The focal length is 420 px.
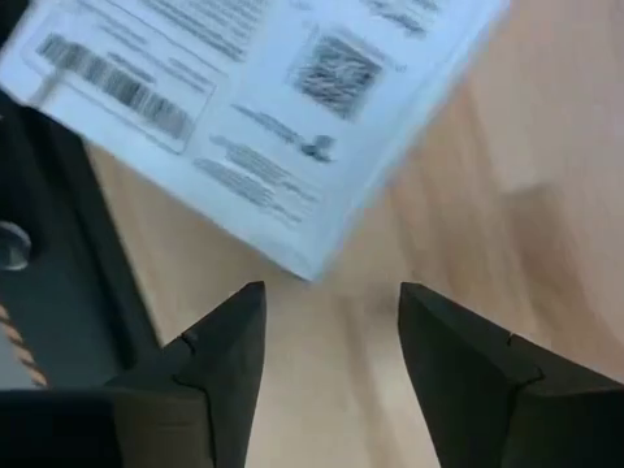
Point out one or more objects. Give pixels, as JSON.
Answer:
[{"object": "packet", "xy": [250, 78]}, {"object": "dark edge rail", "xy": [55, 194]}]

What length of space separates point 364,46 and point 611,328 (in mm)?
87

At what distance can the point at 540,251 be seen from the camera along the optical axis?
0.325 feet

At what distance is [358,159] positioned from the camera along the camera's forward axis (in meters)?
0.10

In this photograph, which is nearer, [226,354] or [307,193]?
[226,354]

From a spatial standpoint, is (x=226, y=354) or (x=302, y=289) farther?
(x=302, y=289)

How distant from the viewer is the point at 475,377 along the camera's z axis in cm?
7.2

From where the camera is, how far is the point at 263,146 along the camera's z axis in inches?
3.69

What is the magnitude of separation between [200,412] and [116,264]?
6.6cm

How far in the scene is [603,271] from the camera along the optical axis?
0.325 feet

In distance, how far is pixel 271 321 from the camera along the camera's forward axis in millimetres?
107

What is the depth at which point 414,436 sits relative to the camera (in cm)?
10.8

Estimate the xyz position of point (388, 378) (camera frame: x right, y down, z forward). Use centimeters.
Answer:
(1.9, 3.6, 10.6)

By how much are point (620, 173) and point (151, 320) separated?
0.386 ft

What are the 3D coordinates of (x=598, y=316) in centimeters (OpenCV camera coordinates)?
(6.8, 1.9, 10.1)

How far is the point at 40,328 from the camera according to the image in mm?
113

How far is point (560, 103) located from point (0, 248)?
142 millimetres
